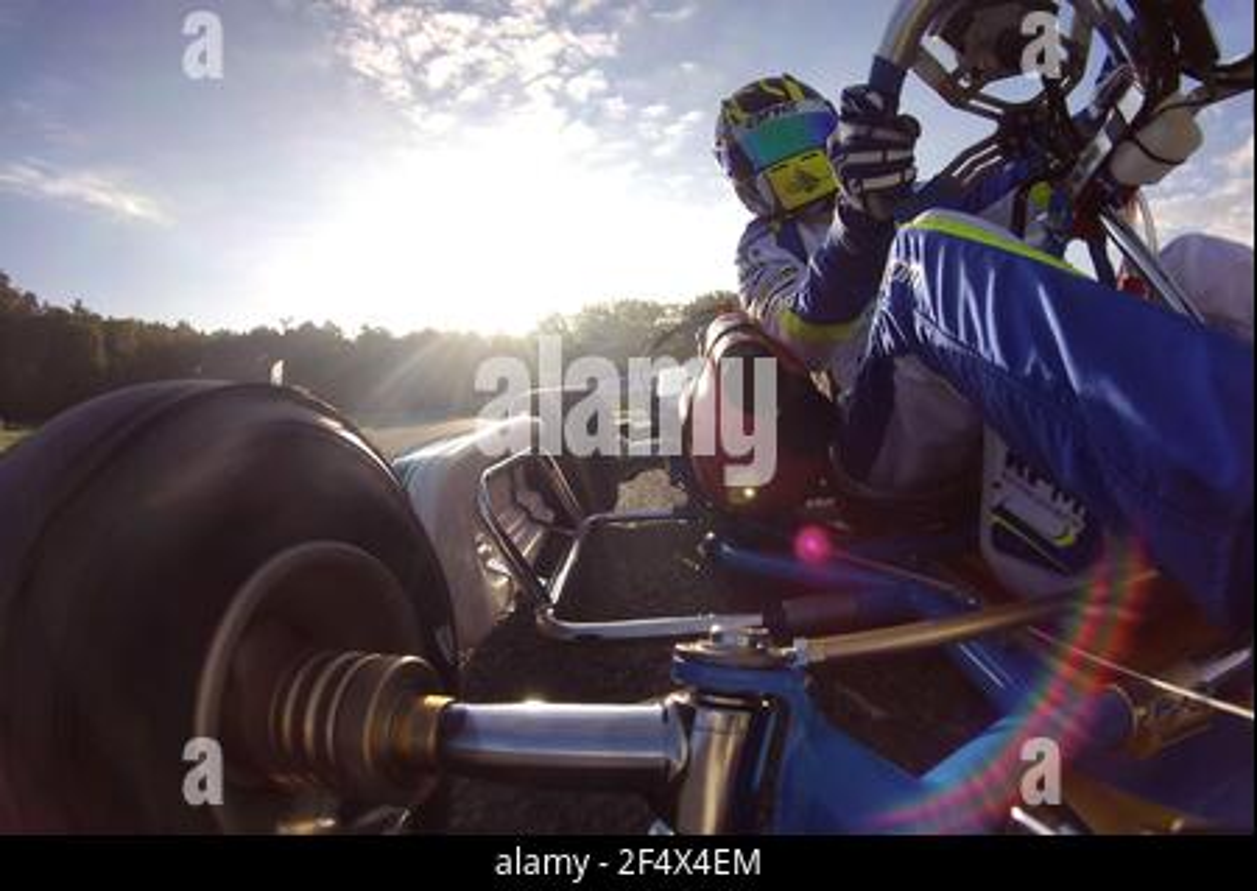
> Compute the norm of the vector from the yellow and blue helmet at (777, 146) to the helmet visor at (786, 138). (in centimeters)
2.3
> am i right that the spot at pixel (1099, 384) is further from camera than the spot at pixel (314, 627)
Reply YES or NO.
NO
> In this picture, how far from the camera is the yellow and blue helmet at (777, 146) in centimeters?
199.8
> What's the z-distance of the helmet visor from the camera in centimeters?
200.0
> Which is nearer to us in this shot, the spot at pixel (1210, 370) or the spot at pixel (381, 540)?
spot at pixel (1210, 370)
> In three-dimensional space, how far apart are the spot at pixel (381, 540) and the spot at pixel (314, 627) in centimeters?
11.6
